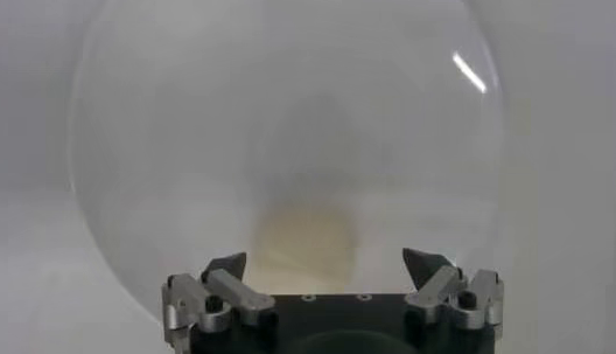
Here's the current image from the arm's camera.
point (242, 342) depth value: 13.9 centimeters
point (597, 270) or point (338, 320) nearer camera: point (338, 320)
foreground pick, point (524, 278) vs point (40, 127): point (40, 127)
dist point (242, 342) to point (524, 278): 32.2 centimeters
point (597, 270) distance from point (494, 55): 24.8 centimeters
direct distance point (338, 320)–point (40, 127): 22.5 centimeters
viewer distance to point (494, 55): 32.2 centimeters
